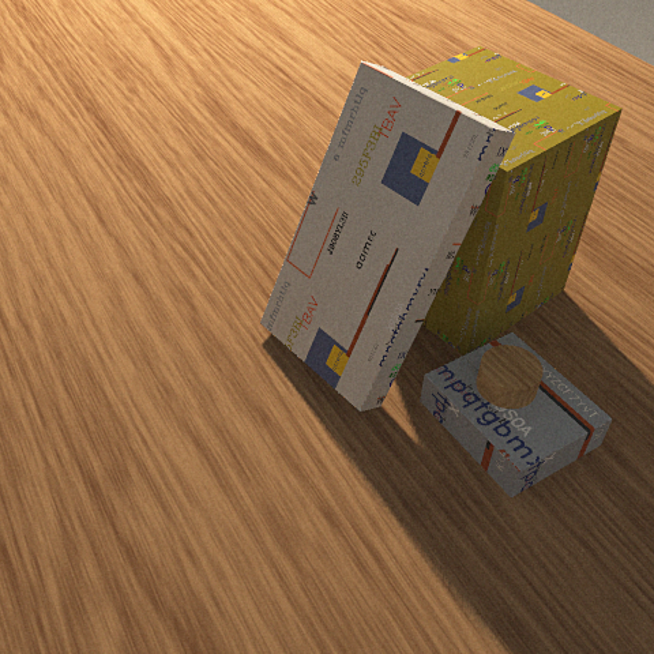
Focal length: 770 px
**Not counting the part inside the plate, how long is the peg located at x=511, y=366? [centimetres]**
about 1.4 centimetres

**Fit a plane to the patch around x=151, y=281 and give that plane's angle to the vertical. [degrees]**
about 90°

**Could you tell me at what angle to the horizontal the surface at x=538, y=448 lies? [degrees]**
about 0°

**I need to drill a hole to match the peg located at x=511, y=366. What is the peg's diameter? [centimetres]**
about 3.0 centimetres

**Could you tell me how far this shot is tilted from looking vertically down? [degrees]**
about 46°

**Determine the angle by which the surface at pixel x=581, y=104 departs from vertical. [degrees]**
about 90°

